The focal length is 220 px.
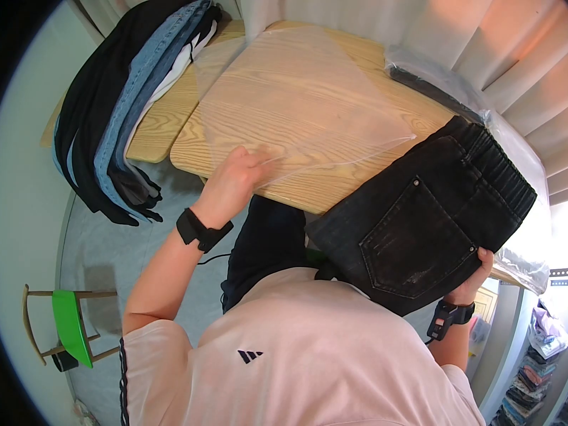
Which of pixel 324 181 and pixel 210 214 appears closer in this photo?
pixel 210 214

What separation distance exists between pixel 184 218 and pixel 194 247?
0.135 ft

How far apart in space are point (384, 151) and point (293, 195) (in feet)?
0.65

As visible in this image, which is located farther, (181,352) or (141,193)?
(141,193)

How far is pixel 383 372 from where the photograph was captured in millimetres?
152

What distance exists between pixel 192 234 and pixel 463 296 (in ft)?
1.37

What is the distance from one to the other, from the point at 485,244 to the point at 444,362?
0.720 ft

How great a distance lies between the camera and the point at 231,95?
0.43 meters

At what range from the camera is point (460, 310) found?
9.20 inches

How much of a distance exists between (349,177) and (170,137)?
1.282ft

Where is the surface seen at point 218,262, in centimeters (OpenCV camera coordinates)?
(-34.2, 25.1, 107.0)

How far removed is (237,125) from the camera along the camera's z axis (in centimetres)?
40.8

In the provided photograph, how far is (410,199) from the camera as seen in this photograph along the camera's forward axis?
9.63 inches

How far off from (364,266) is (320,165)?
0.626 ft

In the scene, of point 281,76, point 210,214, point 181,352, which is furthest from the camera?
point 281,76

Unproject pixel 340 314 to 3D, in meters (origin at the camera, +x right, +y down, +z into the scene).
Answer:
(0.062, 0.116, 0.225)

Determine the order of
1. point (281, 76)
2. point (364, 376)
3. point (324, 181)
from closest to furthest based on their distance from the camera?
point (364, 376), point (324, 181), point (281, 76)

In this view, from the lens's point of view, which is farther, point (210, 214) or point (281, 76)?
point (281, 76)

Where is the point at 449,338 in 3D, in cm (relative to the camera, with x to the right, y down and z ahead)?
(26.5, 20.9, 23.7)

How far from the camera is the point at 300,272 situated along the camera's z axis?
440 millimetres

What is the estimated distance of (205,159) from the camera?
15.40 inches

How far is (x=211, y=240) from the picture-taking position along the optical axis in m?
0.30

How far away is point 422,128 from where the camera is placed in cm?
39.4
